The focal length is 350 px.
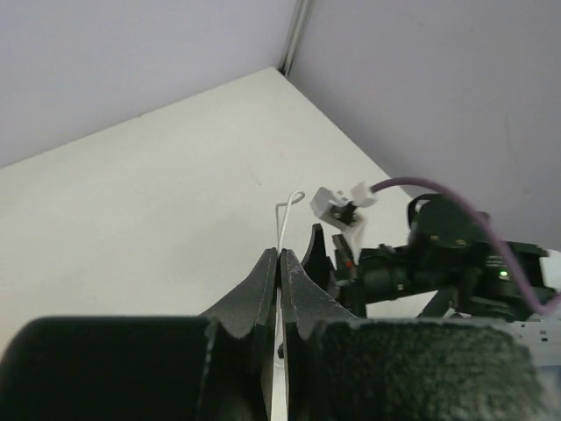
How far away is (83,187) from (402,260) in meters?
0.576

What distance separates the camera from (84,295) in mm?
544

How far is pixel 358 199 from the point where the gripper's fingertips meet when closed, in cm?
19.5

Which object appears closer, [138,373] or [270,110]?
[138,373]

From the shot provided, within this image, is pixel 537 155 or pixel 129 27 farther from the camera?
pixel 537 155

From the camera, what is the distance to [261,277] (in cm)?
10.6

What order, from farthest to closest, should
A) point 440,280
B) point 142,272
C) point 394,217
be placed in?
point 394,217
point 142,272
point 440,280

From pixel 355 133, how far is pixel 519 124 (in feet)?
1.283

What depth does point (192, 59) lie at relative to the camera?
73.9 centimetres

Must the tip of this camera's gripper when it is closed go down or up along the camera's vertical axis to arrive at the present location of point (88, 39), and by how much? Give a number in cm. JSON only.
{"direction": "up", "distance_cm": 30.6}

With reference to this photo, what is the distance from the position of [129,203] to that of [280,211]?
293 millimetres

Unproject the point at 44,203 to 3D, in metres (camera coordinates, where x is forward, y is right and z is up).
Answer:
(0.601, -0.421, 0.021)

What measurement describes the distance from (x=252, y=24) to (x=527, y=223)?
2.451ft

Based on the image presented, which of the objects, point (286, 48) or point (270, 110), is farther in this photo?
point (286, 48)

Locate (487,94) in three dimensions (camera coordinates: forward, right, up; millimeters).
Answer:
(656, 396, 234)

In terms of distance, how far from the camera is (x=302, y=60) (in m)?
0.953

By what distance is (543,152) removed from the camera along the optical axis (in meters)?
0.636

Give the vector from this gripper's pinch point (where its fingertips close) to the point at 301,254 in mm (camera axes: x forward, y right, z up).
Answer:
(526, 38, -59)

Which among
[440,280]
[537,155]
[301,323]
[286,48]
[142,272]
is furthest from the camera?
[286,48]

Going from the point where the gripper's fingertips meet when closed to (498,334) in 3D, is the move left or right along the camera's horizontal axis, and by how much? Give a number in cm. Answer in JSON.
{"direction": "right", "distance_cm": 2.2}

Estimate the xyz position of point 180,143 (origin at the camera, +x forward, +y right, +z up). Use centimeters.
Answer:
(74.1, -22.1, 15.7)

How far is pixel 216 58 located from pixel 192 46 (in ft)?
0.278

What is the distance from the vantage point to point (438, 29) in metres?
0.663

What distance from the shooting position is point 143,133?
0.729 m

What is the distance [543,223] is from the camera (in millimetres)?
700

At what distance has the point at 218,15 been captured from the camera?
699mm

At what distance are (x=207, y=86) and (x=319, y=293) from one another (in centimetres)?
83.7
